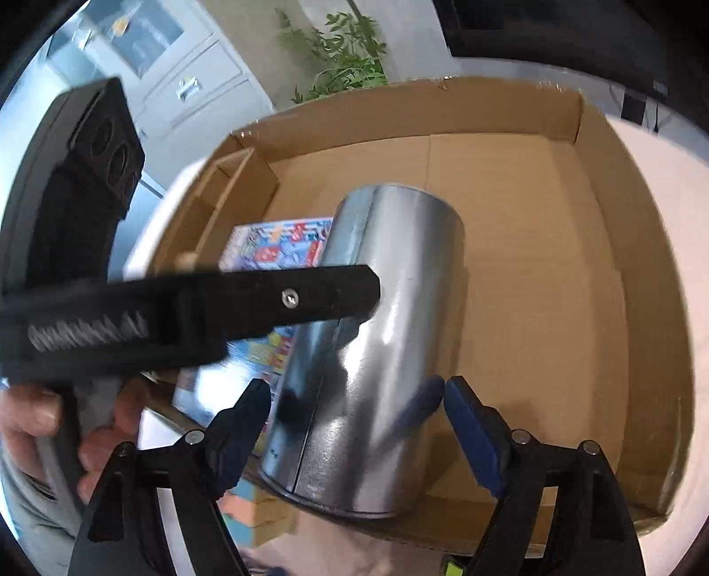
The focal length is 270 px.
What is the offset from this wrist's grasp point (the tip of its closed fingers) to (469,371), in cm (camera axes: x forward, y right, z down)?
(2.1, 6.8, 0.4)

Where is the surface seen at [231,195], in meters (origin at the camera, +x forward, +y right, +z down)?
(0.256, -0.134, -0.117)

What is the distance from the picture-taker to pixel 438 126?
9.24 inches

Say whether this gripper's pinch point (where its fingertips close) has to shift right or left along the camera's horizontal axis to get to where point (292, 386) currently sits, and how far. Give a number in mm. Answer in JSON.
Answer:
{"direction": "left", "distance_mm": 27}

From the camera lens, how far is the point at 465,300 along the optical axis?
0.561 feet

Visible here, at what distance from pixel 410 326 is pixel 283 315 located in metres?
0.051

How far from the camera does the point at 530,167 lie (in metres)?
0.185

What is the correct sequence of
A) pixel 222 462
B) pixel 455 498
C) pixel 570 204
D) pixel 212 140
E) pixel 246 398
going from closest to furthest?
pixel 222 462 → pixel 246 398 → pixel 455 498 → pixel 570 204 → pixel 212 140

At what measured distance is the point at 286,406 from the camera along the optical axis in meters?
0.105

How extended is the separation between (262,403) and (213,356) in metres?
0.041

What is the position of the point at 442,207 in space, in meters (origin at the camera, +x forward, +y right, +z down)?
(0.122, 0.043, -0.047)

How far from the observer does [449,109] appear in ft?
0.697

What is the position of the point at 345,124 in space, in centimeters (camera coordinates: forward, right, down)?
(26.5, -1.0, -20.6)

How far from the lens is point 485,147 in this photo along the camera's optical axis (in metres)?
0.212

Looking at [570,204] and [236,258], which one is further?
[236,258]

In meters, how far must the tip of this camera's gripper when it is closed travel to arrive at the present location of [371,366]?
0.032

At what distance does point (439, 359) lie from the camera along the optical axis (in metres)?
0.110

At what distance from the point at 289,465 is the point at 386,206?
119 mm

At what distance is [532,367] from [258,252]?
221 mm

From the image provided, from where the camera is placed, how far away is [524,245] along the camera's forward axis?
0.544ft

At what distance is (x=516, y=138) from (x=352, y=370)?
0.274 meters

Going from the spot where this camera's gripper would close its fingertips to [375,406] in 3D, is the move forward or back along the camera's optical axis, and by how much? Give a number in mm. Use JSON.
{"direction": "back", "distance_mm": 33}

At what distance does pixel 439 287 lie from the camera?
114 mm

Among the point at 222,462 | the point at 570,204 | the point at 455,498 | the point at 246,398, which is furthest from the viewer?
the point at 570,204

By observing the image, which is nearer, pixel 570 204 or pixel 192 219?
pixel 570 204

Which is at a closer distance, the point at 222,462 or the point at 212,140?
the point at 222,462

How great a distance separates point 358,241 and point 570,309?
14.4 centimetres
